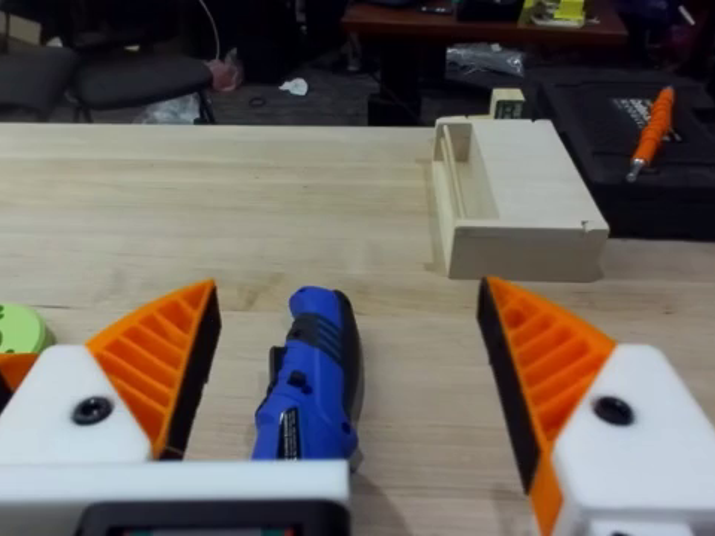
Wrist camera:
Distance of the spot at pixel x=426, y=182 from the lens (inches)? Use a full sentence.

The depth of the spot at pixel x=426, y=182 is 21.6 in.

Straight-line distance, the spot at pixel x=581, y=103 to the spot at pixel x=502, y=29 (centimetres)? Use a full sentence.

Taking depth into account, the spot at pixel x=581, y=103 and the spot at pixel x=502, y=29 are 84.6 cm apart.

